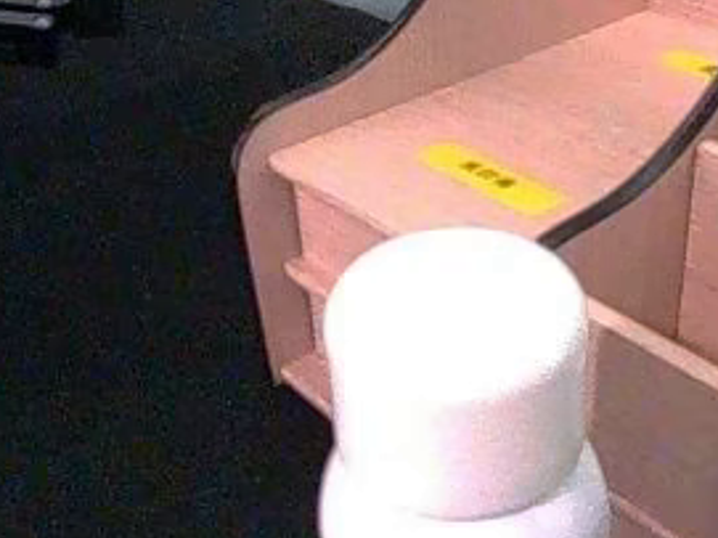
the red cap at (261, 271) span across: red cap not found
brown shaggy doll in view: no
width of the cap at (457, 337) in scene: 34 mm
